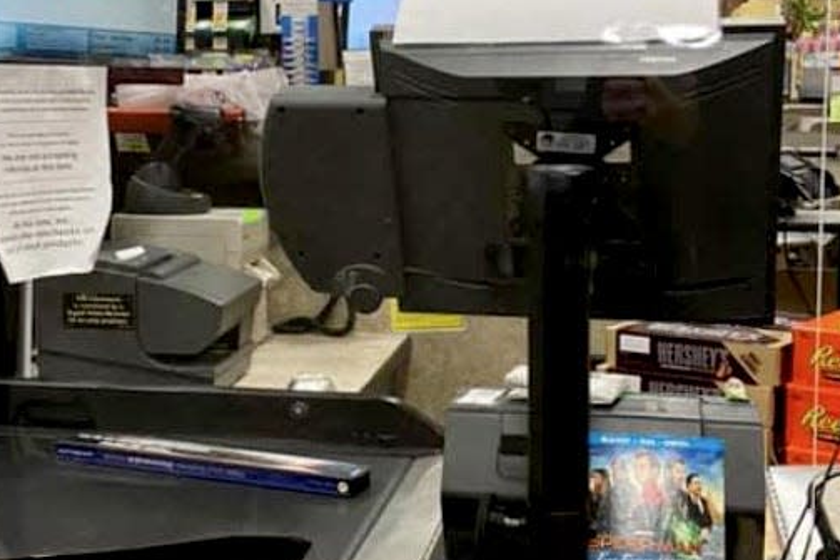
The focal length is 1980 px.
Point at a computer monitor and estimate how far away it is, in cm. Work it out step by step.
Location: (541, 218)
Edges: (268, 201), (770, 228)
Apparent size = √((770 - 268)² + (228 - 201)²) = 503 px
Actual size ≈ 40.2 cm
Depth = focal length × actual size / apparent size = 1980 × 40.2 / 503 = 158.2 cm
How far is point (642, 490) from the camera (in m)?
1.592
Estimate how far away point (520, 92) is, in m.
1.566
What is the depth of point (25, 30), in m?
1.745
